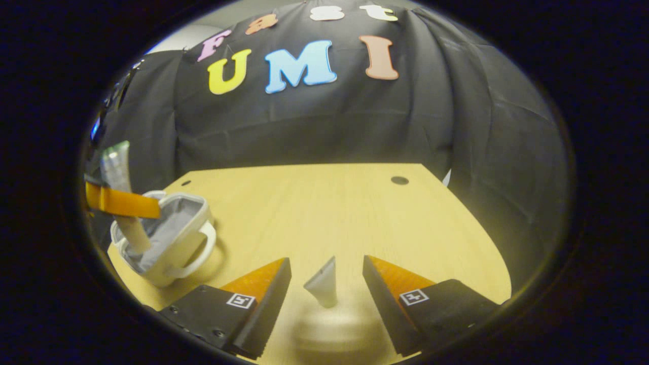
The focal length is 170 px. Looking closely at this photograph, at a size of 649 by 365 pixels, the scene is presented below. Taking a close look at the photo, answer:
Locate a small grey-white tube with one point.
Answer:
[323, 286]

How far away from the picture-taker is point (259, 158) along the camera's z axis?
74.2 cm

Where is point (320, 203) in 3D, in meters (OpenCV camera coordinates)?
(-0.011, 0.042, 0.370)

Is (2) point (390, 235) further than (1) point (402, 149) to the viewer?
No

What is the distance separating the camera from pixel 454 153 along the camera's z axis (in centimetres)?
55.5

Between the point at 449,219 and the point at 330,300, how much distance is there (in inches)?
11.68

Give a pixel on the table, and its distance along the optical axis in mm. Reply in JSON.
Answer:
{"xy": [355, 212], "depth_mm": 328}

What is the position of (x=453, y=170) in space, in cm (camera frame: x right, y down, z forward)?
(58.9, -8.8, 57.4)

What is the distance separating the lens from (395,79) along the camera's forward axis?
497 millimetres

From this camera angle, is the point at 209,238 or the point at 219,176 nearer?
the point at 209,238

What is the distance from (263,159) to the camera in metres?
0.741

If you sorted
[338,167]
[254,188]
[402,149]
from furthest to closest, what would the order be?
[402,149], [338,167], [254,188]

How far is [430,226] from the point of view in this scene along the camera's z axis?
26.1 centimetres

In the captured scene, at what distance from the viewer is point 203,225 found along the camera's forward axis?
0.223 meters

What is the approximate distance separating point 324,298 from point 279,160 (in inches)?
27.54

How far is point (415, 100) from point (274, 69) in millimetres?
656

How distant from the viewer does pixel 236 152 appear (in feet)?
2.425

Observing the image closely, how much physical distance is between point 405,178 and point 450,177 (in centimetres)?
38.4

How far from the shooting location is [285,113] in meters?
0.633
